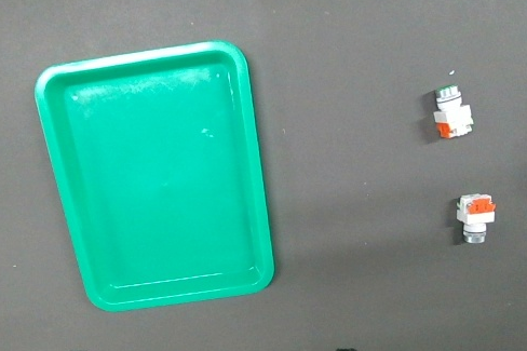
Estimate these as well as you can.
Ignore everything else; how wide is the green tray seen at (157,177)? Approximately 26.6 cm
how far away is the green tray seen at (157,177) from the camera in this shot Approximately 56.6 cm
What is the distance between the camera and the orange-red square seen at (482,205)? Approximately 55.4 cm
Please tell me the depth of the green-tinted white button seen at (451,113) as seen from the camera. Approximately 51.7 cm
